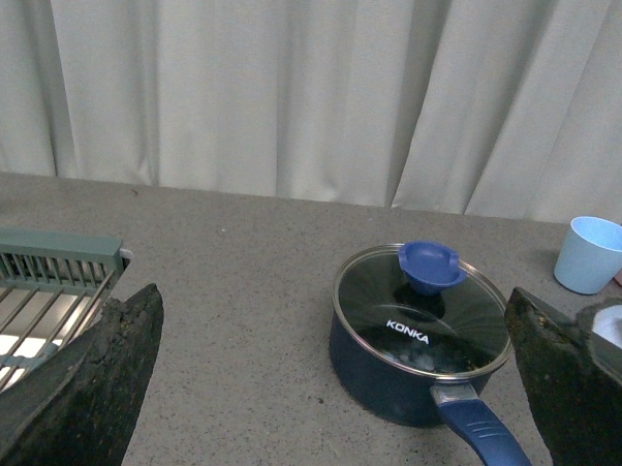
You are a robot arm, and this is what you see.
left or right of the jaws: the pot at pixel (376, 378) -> Right!
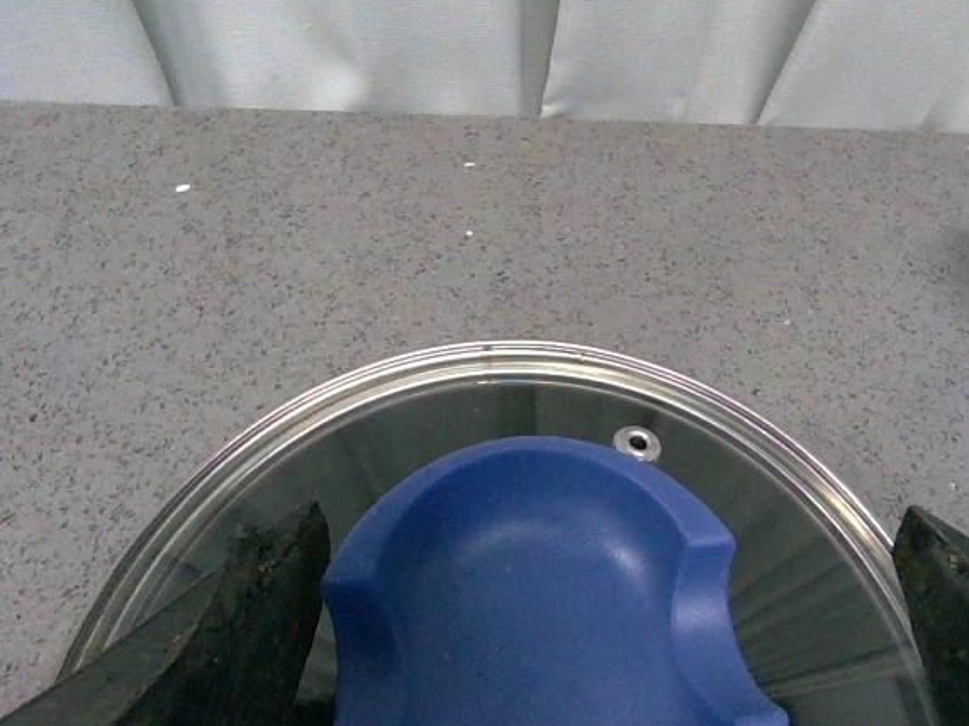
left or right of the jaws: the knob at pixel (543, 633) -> Left!
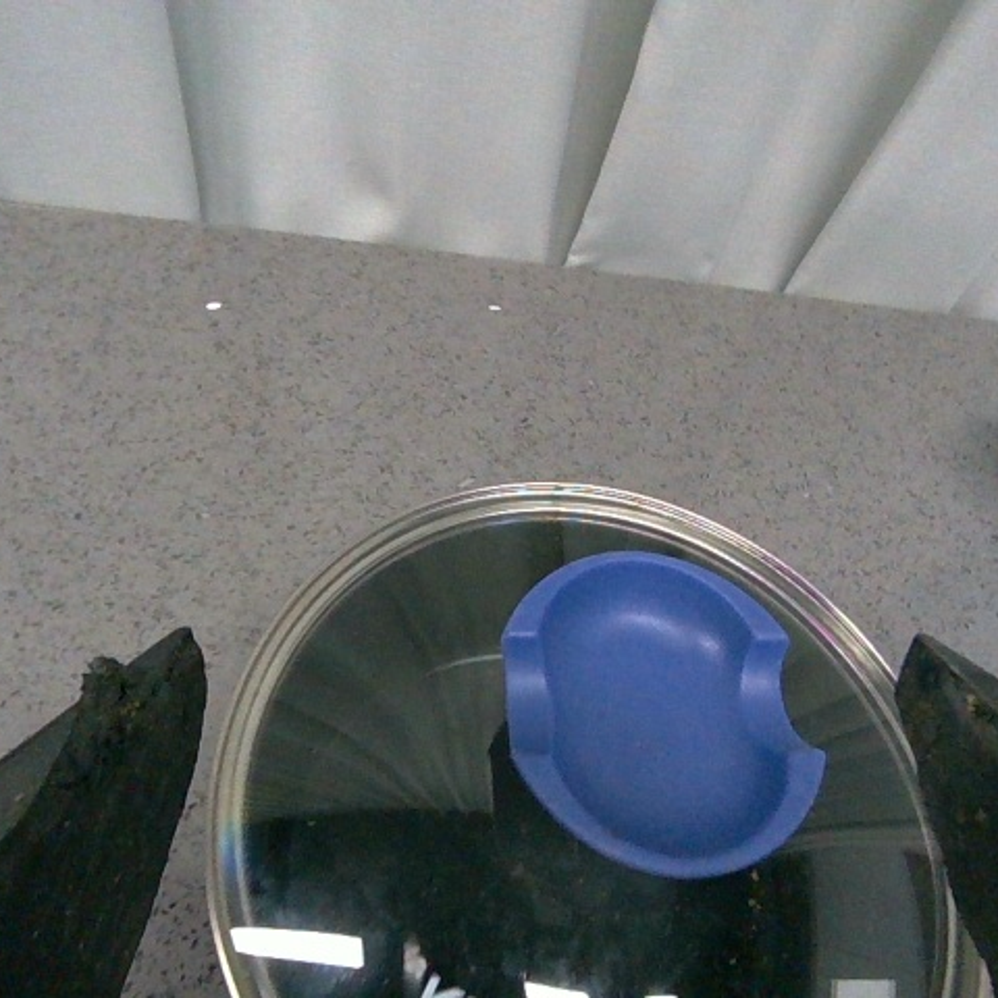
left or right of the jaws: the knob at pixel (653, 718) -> Right!
